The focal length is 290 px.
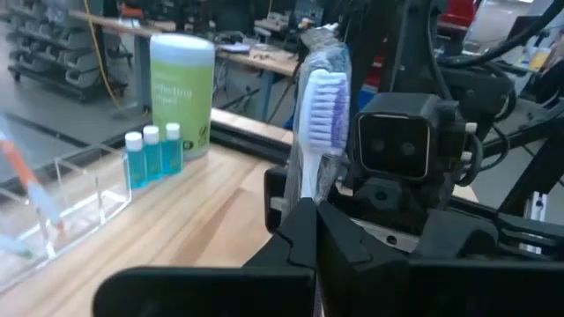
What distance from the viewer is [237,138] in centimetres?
63.5

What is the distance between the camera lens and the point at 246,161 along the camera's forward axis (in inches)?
23.31

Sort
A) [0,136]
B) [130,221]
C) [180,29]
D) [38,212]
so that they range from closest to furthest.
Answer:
[0,136] → [38,212] → [130,221] → [180,29]

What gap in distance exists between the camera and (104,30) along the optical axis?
243.5 cm

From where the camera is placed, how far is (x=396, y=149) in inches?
6.87

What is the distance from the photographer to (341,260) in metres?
0.07

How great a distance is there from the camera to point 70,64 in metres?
2.38

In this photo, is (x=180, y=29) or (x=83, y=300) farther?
(x=180, y=29)

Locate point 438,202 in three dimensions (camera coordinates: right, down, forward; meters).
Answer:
(0.095, 0.026, 0.176)

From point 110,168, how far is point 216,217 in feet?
0.59

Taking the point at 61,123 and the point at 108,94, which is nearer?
the point at 61,123

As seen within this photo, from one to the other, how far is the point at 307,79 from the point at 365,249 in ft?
0.25

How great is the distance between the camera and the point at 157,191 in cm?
46.2

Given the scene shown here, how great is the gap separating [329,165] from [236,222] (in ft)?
1.12

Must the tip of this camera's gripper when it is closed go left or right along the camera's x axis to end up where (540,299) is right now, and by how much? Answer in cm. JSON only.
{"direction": "right", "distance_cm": 2.3}

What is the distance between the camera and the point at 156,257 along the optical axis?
13.95 inches

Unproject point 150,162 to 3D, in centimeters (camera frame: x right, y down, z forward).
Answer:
(-21.8, 0.2, 46.2)

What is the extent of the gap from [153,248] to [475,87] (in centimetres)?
38.3

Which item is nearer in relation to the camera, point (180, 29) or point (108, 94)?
point (180, 29)

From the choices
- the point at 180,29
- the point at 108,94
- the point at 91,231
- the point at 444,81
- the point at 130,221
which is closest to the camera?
the point at 444,81

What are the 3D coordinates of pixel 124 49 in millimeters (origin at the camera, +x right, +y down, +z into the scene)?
(-1818, -1268, 3219)

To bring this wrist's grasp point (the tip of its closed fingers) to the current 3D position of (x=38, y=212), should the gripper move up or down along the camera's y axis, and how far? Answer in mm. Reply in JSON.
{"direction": "down", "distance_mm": 36}

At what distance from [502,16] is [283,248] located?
13.628 feet

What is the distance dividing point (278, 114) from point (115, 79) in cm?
162.2

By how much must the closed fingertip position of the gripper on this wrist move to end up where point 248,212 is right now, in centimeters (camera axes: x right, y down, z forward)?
(-6.7, 6.4, 34.8)

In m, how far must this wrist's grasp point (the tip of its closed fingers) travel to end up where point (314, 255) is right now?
0.04

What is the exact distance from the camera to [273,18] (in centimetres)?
377.4
